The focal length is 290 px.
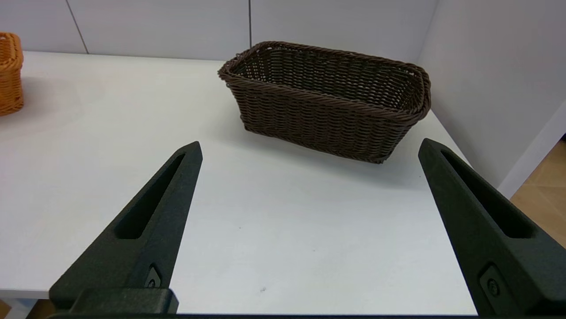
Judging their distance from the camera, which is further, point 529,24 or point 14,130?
point 14,130

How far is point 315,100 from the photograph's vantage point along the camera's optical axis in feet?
1.17

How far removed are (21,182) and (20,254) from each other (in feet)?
0.40

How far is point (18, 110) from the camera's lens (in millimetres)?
493

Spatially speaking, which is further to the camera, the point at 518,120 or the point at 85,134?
the point at 85,134

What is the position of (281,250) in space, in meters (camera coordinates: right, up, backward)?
(-0.002, -0.092, -0.296)

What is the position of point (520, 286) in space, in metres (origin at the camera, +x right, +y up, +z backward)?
(0.056, -0.030, -0.067)

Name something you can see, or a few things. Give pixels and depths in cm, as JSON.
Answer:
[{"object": "dark brown basket", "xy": [325, 100], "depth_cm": 35.0}]

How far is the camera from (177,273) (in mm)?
272

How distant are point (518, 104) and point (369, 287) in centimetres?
32.5

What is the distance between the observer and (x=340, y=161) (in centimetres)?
41.3

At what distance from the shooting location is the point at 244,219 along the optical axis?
32.6 cm

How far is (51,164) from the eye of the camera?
1.270ft

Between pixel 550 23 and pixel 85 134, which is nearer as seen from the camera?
pixel 550 23

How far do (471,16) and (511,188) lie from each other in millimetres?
295

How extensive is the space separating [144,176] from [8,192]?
154 millimetres

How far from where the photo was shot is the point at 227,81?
1.284 ft

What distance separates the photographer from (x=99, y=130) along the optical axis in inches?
17.89
